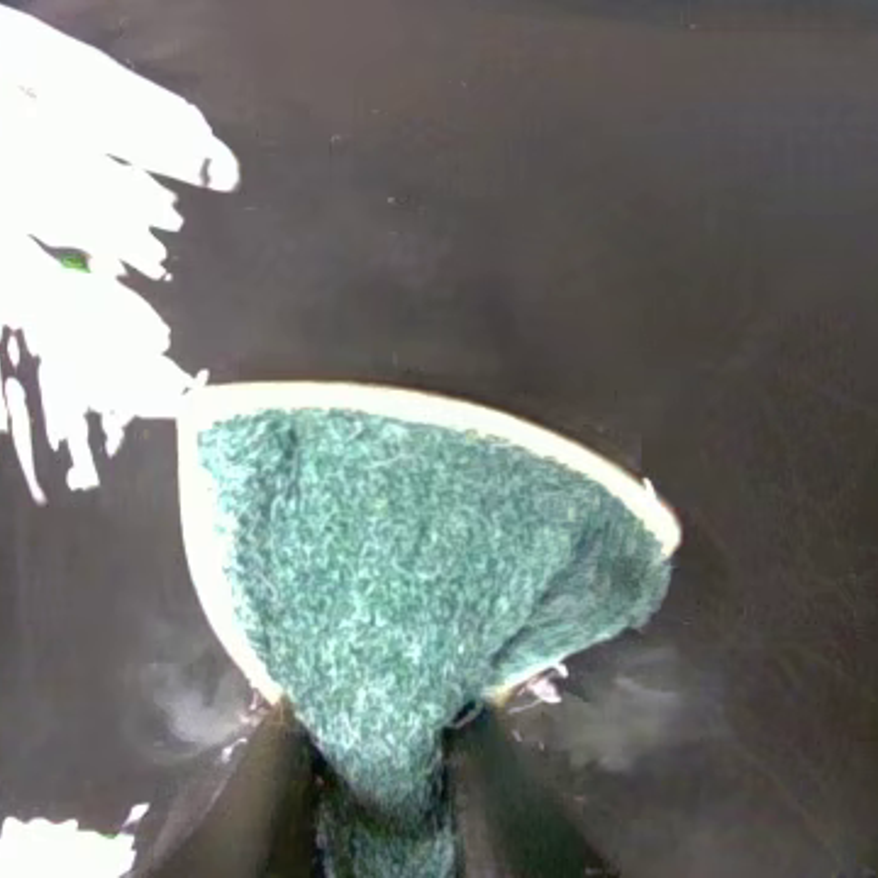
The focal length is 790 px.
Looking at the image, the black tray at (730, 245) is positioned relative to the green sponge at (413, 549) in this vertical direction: up.
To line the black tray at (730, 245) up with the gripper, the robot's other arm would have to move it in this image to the left.
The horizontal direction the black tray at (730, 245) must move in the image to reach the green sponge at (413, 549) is left.
